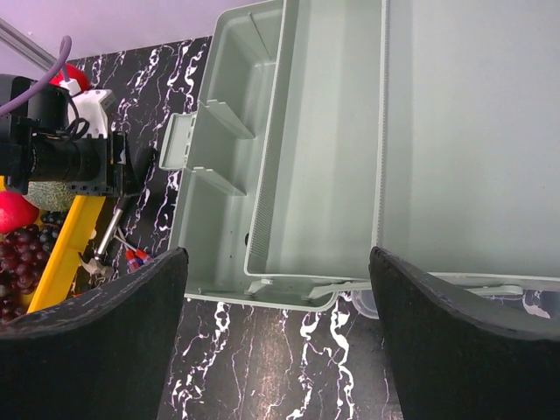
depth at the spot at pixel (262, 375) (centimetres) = 45.1
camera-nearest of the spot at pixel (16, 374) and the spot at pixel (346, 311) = spot at pixel (16, 374)
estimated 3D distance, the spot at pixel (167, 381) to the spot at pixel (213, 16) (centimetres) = 62.8
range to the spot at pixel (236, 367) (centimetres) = 46.5
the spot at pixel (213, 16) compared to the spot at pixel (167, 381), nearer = spot at pixel (167, 381)
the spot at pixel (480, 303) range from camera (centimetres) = 8.6
